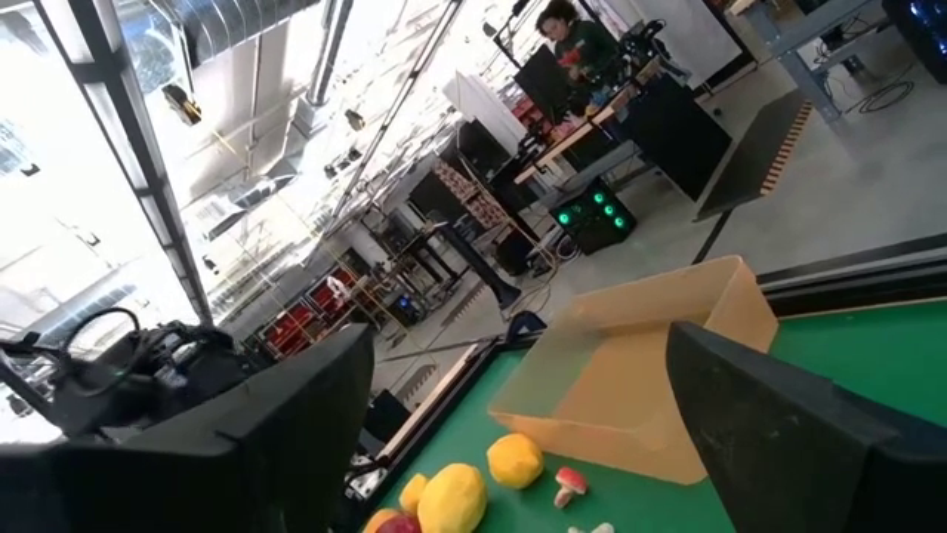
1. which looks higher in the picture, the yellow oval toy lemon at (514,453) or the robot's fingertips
the robot's fingertips
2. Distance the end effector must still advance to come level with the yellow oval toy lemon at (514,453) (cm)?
28.9
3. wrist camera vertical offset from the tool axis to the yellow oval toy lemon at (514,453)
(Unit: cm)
29.0 down
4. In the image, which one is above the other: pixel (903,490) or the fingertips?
the fingertips
